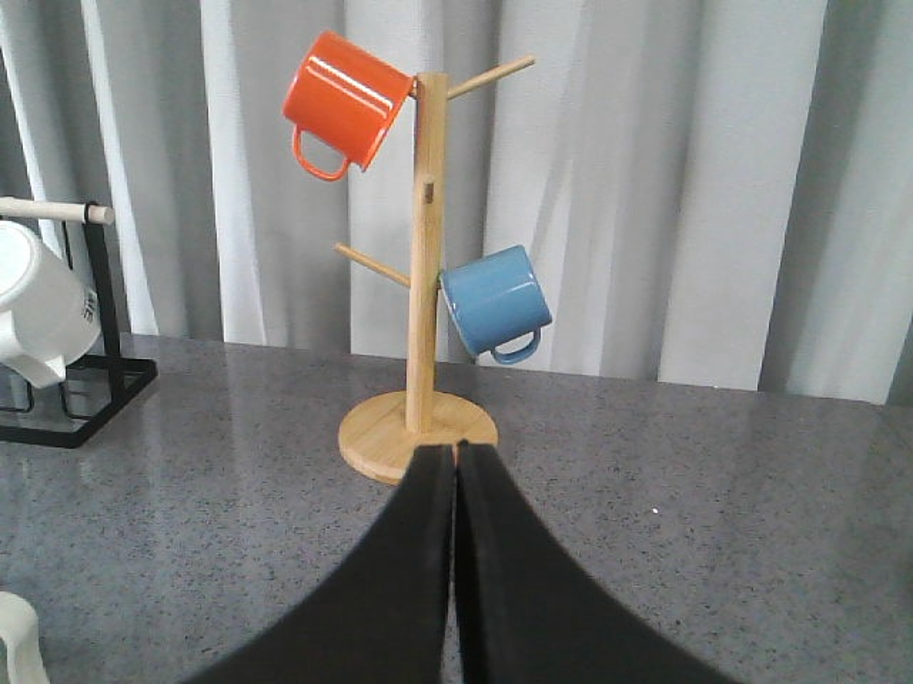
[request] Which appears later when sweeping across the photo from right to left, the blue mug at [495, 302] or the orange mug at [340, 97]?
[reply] the orange mug
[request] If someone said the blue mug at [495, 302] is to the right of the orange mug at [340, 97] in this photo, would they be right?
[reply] yes
